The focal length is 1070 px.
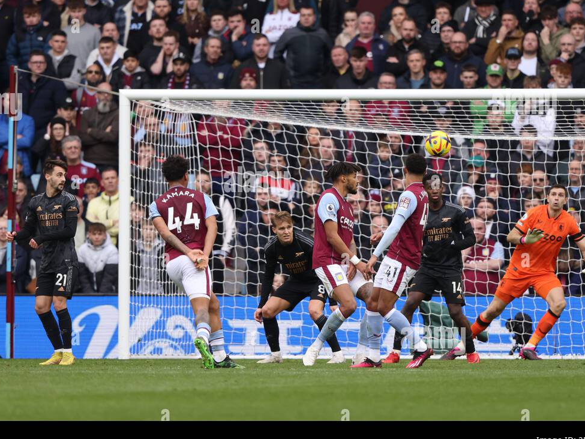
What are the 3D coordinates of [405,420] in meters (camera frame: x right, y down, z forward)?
(0.69, 1.22, 6.58)

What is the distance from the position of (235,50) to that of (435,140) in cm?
628

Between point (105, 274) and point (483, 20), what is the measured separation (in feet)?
24.8

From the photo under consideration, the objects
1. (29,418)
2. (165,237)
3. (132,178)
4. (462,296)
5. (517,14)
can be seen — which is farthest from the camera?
(517,14)

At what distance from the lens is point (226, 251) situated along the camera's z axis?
46.3 feet

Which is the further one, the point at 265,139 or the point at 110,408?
the point at 265,139

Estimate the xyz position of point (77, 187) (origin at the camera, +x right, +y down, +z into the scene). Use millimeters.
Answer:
(-3211, -483, 15897)

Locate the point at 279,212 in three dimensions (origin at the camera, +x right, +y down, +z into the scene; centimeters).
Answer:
(-15, -7, 1183)

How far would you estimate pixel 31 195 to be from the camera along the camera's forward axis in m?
16.1

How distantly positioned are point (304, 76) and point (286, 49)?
579mm

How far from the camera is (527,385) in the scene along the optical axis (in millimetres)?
8720

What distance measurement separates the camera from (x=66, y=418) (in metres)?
6.56

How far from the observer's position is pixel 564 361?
1274 cm

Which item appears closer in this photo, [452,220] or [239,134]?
[452,220]

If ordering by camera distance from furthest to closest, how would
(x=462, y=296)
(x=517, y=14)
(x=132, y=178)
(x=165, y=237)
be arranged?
(x=517, y=14) → (x=132, y=178) → (x=462, y=296) → (x=165, y=237)

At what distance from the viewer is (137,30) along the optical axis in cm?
1801

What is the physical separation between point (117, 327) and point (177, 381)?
506 cm

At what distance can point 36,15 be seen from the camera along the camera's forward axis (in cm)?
1807

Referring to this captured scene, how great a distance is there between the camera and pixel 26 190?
625 inches

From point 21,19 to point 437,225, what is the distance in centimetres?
925

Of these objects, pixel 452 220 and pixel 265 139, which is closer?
pixel 452 220

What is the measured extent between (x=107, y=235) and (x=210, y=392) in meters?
7.25

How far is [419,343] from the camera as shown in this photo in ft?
36.1
